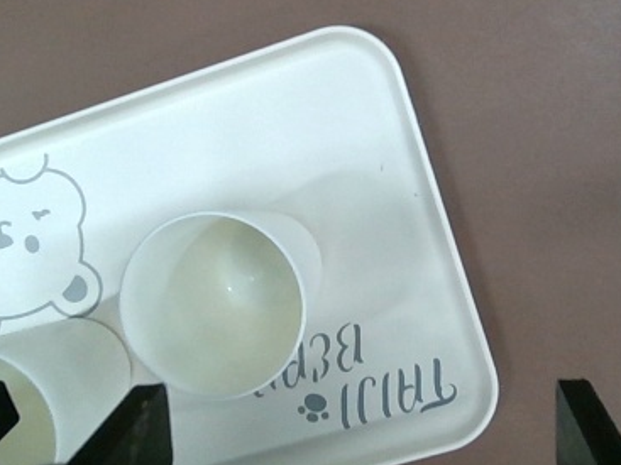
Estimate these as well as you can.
[INFO] the tray @ (x=302, y=129) depth along approach from the fingertips: 0.182 metres
[INFO] the cup @ (x=219, y=284) depth along approach from the fingertips: 0.177 metres
[INFO] the cup @ (x=219, y=284) lateral offset from jaws: Left: 0.085 metres
[INFO] EE-frame vertical error the tray @ (x=302, y=129): Up: 0.051 metres
[INFO] the tray @ (x=302, y=129) lateral offset from the fingertips: Left: 0.041 metres
